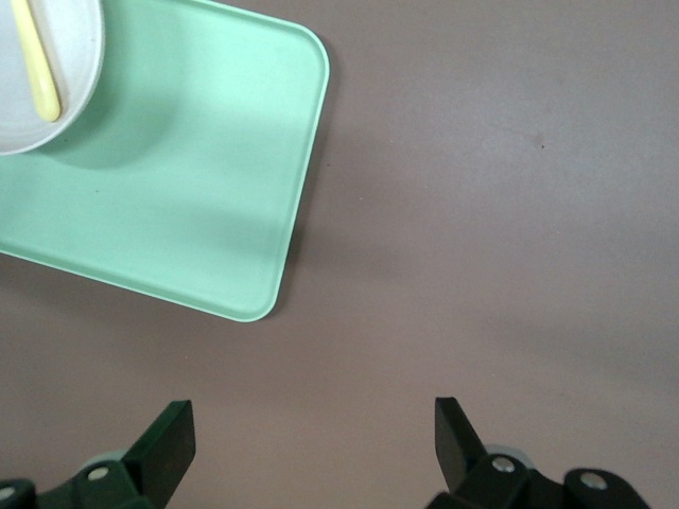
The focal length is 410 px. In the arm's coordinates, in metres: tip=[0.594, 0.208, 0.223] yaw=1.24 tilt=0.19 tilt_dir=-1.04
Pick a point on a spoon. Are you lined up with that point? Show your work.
Spoon: at (44, 89)
Going straight down, the gripper lands at: (358, 259)
Offset right in the image ≈ -0.267 m
Offset up in the image ≈ 0.149 m
Image right, in the arm's axes = (cos(yaw), sin(yaw)) = (cos(1.24), sin(1.24)) = (0.325, 0.946)
Image up, in the arm's axes = (-sin(yaw), cos(yaw)) = (-0.946, 0.325)
Move = offset right × image right + offset up × image up = -0.267 × (0.325, 0.946) + 0.149 × (-0.946, 0.325) = (-0.228, -0.204) m
Target = tip + move = (0.594, 0.208) + (-0.228, -0.204) = (0.366, 0.004) m
Distance to move = √((-0.228)² + (-0.204)²) = 0.306 m
Lined up (within 0.02 m)? 0.306 ≥ 0.02, so no
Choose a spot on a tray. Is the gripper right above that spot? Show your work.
Tray: at (163, 196)
Going straight down, the gripper lands at: (358, 259)
Offset right in the image ≈ -0.178 m
Offset up in the image ≈ 0.056 m
Image right, in the arm's axes = (cos(yaw), sin(yaw)) = (cos(1.24), sin(1.24)) = (0.325, 0.946)
Image up, in the arm's axes = (-sin(yaw), cos(yaw)) = (-0.946, 0.325)
Move = offset right × image right + offset up × image up = -0.178 × (0.325, 0.946) + 0.056 × (-0.946, 0.325) = (-0.111, -0.150) m
Target = tip + move = (0.594, 0.208) + (-0.111, -0.150) = (0.483, 0.058) m
Distance to move = √((-0.111)² + (-0.150)²) = 0.187 m
Lined up (within 0.02 m)? 0.187 ≥ 0.02, so no
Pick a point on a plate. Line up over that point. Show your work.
Plate: at (69, 25)
Going straight down, the gripper lands at: (358, 259)
Offset right in the image ≈ -0.236 m
Offset up in the image ≈ 0.198 m
Image right, in the arm's axes = (cos(yaw), sin(yaw)) = (cos(1.24), sin(1.24)) = (0.325, 0.946)
Image up, in the arm's axes = (-sin(yaw), cos(yaw)) = (-0.946, 0.325)
Move = offset right × image right + offset up × image up = -0.236 × (0.325, 0.946) + 0.198 × (-0.946, 0.325) = (-0.264, -0.159) m
Target = tip + move = (0.594, 0.208) + (-0.264, -0.159) = (0.330, 0.049) m
Distance to move = √((-0.264)² + (-0.159)²) = 0.308 m
Lined up to begin with (within 0.02 m)? 0.308 ≥ 0.02, so no
